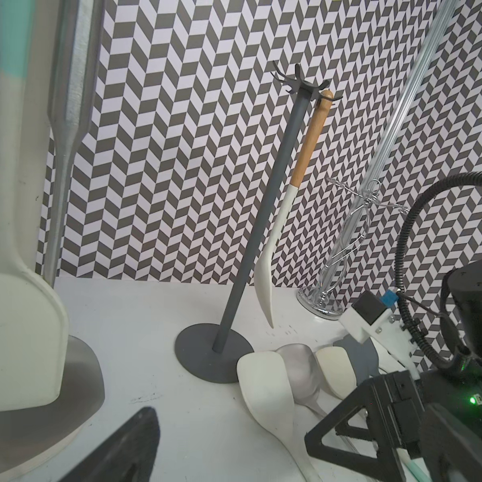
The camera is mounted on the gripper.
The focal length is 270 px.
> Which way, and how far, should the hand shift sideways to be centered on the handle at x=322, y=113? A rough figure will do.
6cm to the right
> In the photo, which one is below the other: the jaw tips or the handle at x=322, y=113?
the jaw tips
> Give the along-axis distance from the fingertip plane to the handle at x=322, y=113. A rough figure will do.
35cm
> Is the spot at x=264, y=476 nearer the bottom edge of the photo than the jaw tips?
yes
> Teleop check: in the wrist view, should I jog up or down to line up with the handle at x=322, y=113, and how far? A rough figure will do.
9cm up
